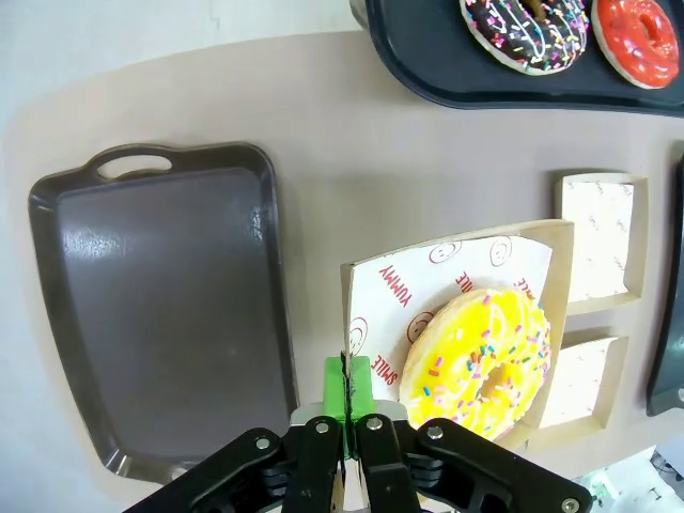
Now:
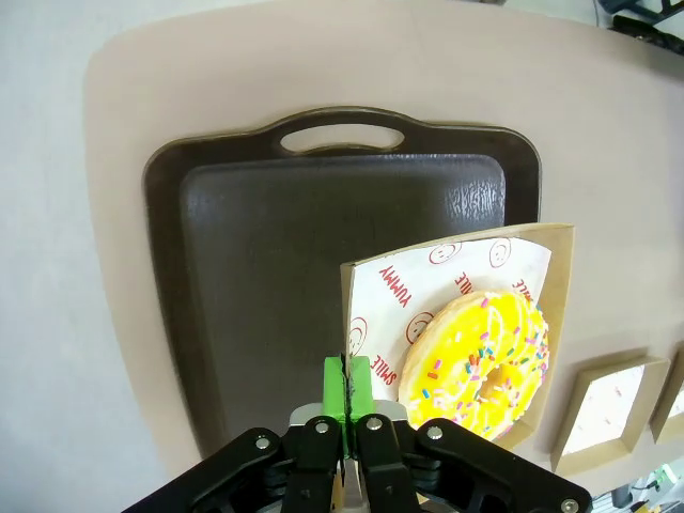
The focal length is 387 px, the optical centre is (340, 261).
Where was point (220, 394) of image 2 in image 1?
[88, 361]
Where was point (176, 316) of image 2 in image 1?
[53, 297]
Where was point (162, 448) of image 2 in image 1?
[61, 408]
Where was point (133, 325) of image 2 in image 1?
[35, 307]
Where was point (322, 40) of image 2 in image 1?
[129, 96]
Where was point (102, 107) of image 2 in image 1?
[13, 155]
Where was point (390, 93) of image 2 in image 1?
[171, 128]
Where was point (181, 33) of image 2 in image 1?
[53, 102]
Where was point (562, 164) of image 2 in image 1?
[321, 163]
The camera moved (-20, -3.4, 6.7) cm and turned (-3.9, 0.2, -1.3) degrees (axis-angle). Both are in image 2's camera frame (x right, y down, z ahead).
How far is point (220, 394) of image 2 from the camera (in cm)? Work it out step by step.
Same point in image 1: (88, 361)
Lens distortion: too large to triangulate
Estimated depth ≈ 32.5 cm
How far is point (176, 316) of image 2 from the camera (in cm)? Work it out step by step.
Same point in image 1: (53, 297)
Lens distortion: too large to triangulate
Estimated depth ≈ 28.7 cm
